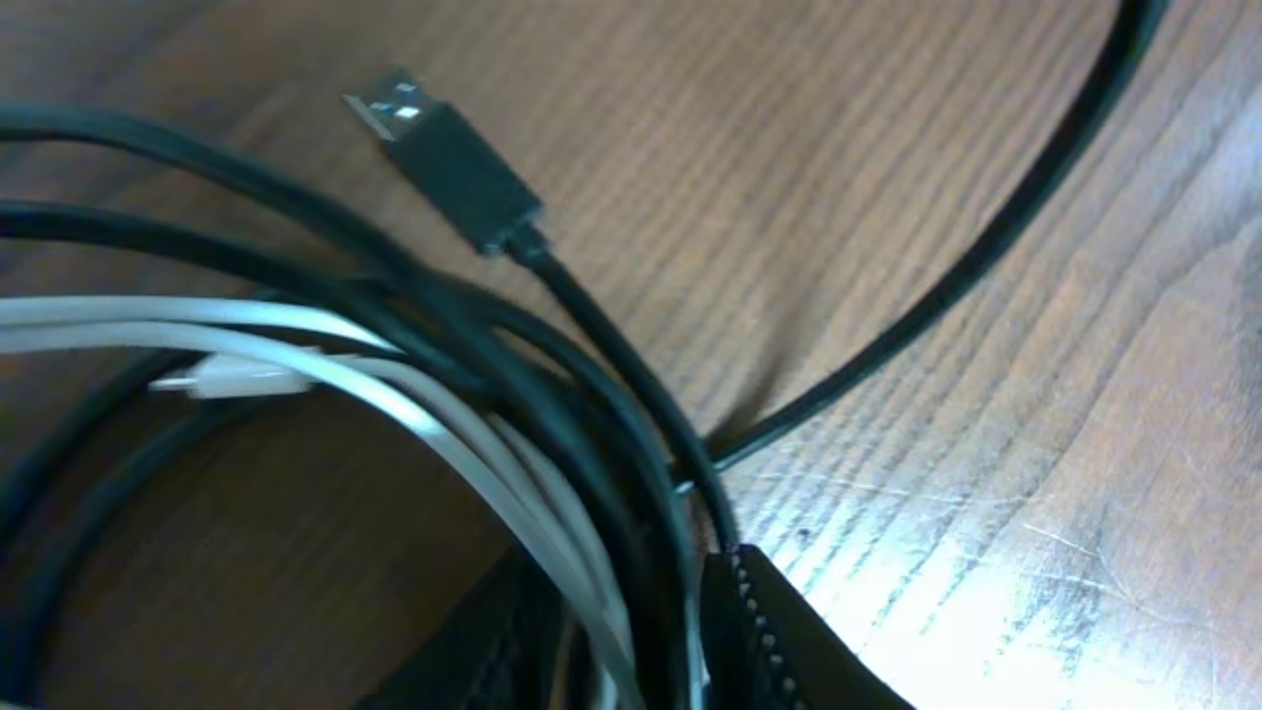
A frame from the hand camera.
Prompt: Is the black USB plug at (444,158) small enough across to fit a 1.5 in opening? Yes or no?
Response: Yes

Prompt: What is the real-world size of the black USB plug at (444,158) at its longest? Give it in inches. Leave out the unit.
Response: 1.6

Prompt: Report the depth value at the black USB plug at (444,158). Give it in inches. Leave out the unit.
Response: 4.8

